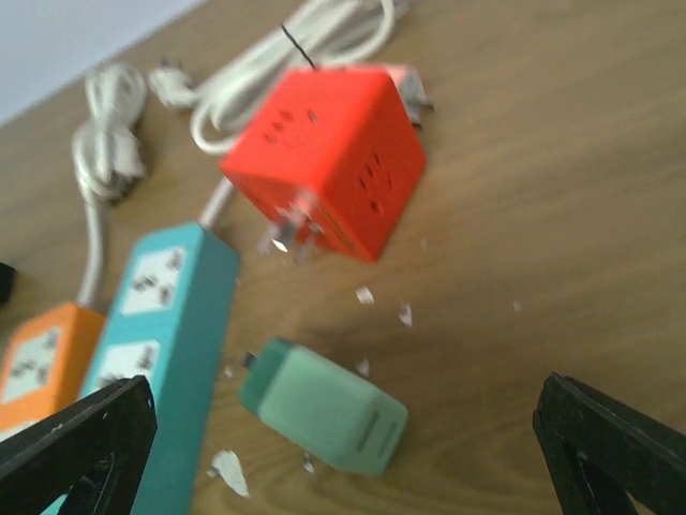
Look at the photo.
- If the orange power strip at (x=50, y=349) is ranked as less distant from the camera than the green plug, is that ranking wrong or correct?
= wrong
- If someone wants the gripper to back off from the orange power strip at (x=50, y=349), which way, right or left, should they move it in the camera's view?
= right
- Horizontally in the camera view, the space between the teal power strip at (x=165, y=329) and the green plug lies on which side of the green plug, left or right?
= left
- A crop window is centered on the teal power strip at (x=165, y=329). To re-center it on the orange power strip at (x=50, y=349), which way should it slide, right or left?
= left
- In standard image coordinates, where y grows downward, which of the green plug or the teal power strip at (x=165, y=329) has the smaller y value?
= the teal power strip
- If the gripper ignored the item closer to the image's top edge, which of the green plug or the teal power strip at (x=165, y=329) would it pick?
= the green plug
